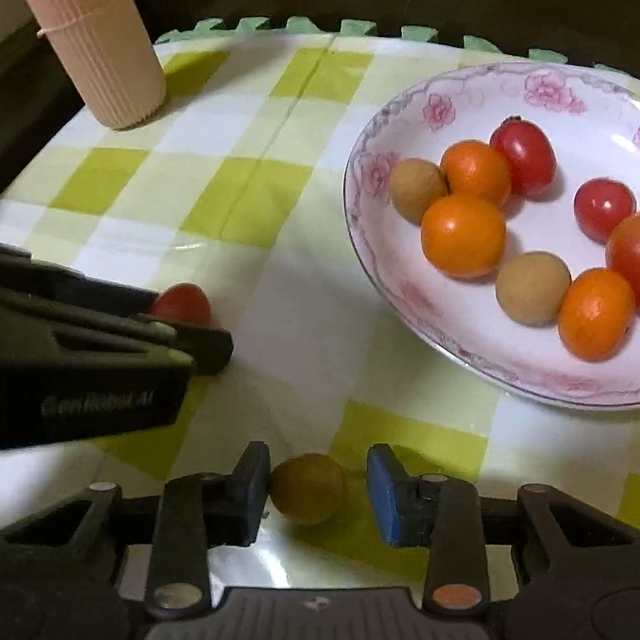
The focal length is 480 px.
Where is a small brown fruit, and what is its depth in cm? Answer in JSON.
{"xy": [309, 488], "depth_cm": 13.3}
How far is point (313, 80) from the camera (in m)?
0.27
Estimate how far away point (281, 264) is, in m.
0.21
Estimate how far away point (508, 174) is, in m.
0.18
